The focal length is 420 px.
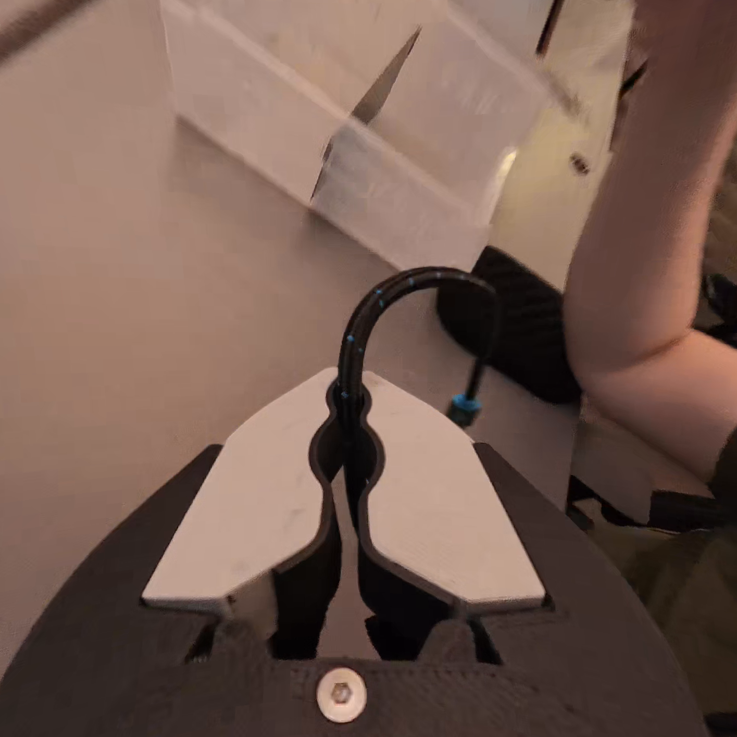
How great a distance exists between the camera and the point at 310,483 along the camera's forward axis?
8.2 centimetres

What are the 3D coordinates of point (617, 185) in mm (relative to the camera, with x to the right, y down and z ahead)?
(172, -124, 312)

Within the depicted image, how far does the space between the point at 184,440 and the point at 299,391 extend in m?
0.200

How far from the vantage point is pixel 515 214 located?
1.714 ft

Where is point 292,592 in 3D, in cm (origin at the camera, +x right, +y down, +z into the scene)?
(-1.3, 3.7, 6.5)

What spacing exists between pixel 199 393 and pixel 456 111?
400 millimetres

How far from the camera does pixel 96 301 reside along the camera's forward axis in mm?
289

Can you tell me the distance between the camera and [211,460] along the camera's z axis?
89 mm

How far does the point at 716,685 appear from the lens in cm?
30.1

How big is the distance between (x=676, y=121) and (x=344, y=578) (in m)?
0.354

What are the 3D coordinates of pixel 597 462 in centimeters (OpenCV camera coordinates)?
(31.5, 13.6, 58.3)

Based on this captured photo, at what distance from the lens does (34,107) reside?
325 mm

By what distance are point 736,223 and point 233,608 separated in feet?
10.778

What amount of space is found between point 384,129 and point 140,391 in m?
0.383

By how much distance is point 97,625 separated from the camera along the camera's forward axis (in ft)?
0.185

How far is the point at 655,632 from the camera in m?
0.058

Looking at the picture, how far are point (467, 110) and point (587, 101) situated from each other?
0.435 m

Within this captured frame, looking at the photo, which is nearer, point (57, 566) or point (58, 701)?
point (58, 701)

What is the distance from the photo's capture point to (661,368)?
37.5 cm
